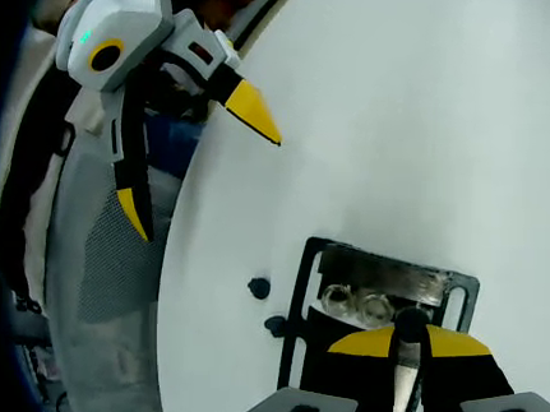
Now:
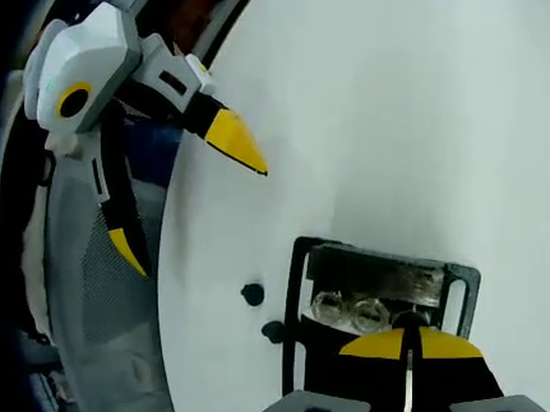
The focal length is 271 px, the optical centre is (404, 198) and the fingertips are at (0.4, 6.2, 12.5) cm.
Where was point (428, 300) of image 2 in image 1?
[431, 299]
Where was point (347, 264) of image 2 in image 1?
[357, 261]
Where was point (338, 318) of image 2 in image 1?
[345, 311]
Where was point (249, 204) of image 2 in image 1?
[263, 199]
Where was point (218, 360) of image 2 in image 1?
[215, 352]
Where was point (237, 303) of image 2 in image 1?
[242, 295]
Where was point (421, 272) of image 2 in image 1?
[426, 273]
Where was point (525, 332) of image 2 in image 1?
[519, 341]
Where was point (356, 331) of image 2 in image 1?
[361, 324]
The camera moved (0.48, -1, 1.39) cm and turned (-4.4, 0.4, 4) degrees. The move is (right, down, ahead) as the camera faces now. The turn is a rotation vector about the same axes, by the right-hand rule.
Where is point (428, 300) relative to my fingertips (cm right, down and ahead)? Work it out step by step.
In image 1: (431, 299)
Lens distortion: small
With the camera's turn undone = (431, 299) rotated by (4.4, -0.4, -4) degrees = (435, 274)
Parallax in y = 274 - 300 = -26 px
Pixels from centre = 274 - 198 = 76 px
Depth = (focal length · move down - pixels from centre · move ahead) / parallax = (271 · (-1) - 76 · 1.39) / (-26) = (-271 - 105.64) / (-26) = -376.64 / (-26) = 14.5 cm
Right of the camera ≈ 1.3 cm
Down from the camera ≈ 5.7 cm
Offset = (right, down, depth) - fingertips = (1.3, 5.7, 14.5) - (0.4, 6.2, 12.5) = (0.9, -0.5, 2.0) cm
Between the fingers? no
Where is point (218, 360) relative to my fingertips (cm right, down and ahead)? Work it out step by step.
In image 1: (215, 352)
Lens distortion: too large to triangulate
Estimated depth ≈ 18.1 cm
Right of the camera ≈ -18.0 cm
Down from the camera ≈ 15.7 cm
Offset = (right, down, depth) - fingertips = (-18.0, 15.7, 18.1) - (0.4, 6.2, 12.5) = (-18.4, 9.5, 5.6) cm
Between the fingers? no
